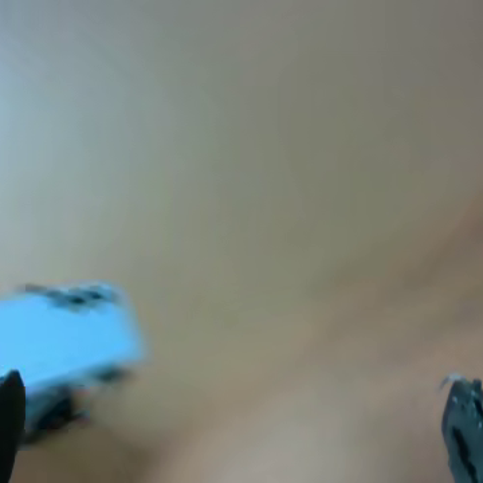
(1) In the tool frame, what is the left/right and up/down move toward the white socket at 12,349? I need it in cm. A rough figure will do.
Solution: 16 centimetres left, 13 centimetres down.
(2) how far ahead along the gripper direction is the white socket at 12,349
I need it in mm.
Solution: 174 millimetres.
